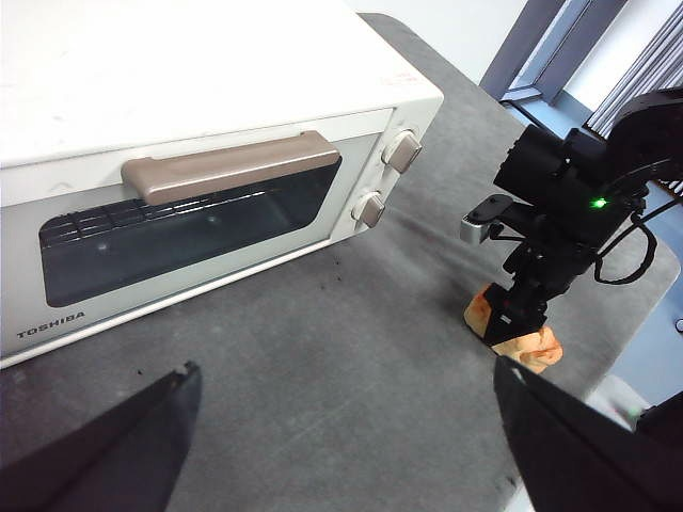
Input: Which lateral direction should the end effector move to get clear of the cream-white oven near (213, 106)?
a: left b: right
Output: b
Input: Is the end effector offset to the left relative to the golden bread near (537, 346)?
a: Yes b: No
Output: a
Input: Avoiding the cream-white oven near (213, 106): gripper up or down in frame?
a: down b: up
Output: a
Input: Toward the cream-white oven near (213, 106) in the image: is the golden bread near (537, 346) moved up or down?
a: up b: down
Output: a
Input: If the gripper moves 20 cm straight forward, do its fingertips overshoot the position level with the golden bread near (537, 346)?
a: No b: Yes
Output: a
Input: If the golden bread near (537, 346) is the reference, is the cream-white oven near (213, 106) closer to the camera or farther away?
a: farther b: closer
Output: b
